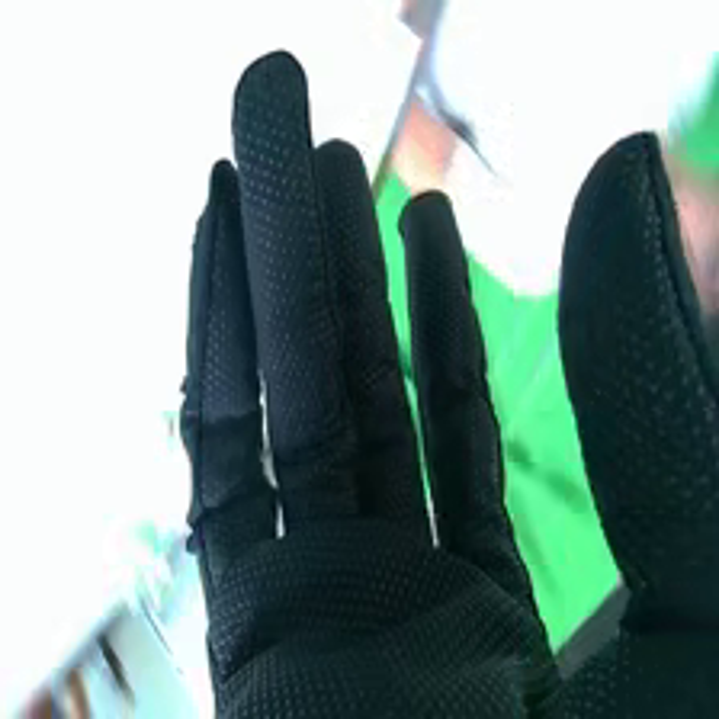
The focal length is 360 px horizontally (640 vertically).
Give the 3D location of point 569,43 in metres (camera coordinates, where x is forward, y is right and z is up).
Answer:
(0.586, 0.337, 0.288)

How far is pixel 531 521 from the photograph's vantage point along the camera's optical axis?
135.8cm

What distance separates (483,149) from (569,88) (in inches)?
6.02

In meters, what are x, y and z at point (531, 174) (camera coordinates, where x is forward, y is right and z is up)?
(0.697, 0.325, 0.198)

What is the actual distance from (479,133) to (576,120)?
0.533 feet

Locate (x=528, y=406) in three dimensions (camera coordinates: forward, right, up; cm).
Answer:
(131.4, 59.9, -10.0)

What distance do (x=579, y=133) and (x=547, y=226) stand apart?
12.1 centimetres

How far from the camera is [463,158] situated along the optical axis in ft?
2.39

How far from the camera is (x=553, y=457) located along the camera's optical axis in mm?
1293

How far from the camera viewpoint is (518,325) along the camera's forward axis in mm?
1273

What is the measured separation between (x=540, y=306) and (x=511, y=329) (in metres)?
0.10

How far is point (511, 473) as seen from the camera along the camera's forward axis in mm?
1378

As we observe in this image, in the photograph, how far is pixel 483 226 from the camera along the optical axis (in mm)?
782

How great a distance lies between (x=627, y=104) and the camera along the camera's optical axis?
0.59m

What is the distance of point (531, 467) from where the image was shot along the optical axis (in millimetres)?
1339

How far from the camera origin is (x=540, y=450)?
1314 mm

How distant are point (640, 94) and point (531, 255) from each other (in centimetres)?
24.1
